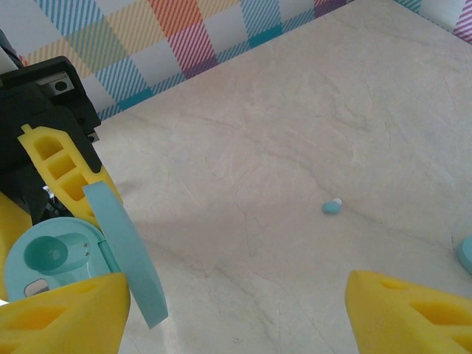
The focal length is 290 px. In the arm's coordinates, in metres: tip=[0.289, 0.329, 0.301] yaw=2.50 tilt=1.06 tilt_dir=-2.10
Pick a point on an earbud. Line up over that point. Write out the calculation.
Earbud: pixel (331, 207)
Going straight down, the gripper lands at: (290, 346)
Gap right in the picture ≈ 0.073 m
Gap up in the picture ≈ 0.161 m
Picture right, in the arm's axes = (cos(yaw), sin(yaw)) = (cos(2.50), sin(2.50)) = (-0.801, 0.598)
Picture up, in the arm's axes = (-sin(yaw), cos(yaw)) = (-0.598, -0.801)
Move = gap right × picture right + gap up × picture up = 0.073 × (-0.801, 0.598) + 0.161 × (-0.598, -0.801) = (-0.155, -0.085) m
Goal = tip + move = (0.289, 0.329) + (-0.155, -0.085) = (0.134, 0.244) m
Length of the move = √((-0.155)² + (-0.085)²) = 0.177 m
Lined up to begin with (within 0.02 m)? 0.177 ≥ 0.02, so no
